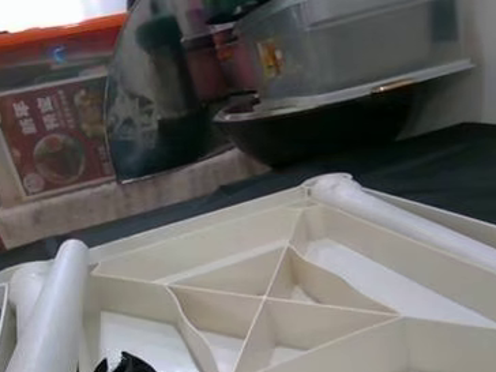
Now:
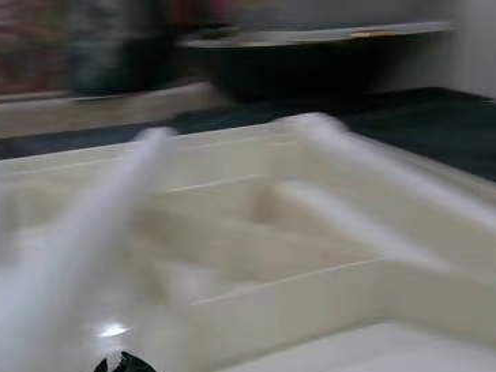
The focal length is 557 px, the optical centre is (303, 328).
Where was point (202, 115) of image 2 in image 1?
[236, 184]
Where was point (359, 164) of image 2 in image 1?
[379, 220]
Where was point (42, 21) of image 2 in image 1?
[89, 118]
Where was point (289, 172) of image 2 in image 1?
[317, 233]
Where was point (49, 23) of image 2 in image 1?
[95, 120]
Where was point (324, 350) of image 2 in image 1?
out of view
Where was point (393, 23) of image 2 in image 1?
[407, 74]
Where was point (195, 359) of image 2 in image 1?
out of view
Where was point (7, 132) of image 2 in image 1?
[65, 221]
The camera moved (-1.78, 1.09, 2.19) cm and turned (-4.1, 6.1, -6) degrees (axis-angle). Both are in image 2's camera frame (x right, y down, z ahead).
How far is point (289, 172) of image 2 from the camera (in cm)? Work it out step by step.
Same point in image 1: (317, 233)
Lens distortion: small
Corrected for the turn = (317, 233) rotated by (4.1, -6.1, 6) degrees = (270, 190)
Disparity in x = 270 - 289 = -19 px
Pixels from centre = 270 - 303 = -33 px
Depth = (focal length * move right - pixels from centre * move ahead) / disparity = (557 * (-1.78) - (-33) * 2.19) / (-19) = (-991.46 - (-72.27)) / (-19) = -919.19 / (-19) = 48.4 cm
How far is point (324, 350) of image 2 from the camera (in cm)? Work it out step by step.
Same point in image 1: out of view, so can't triangulate
Estimated depth ~ 25.8 cm
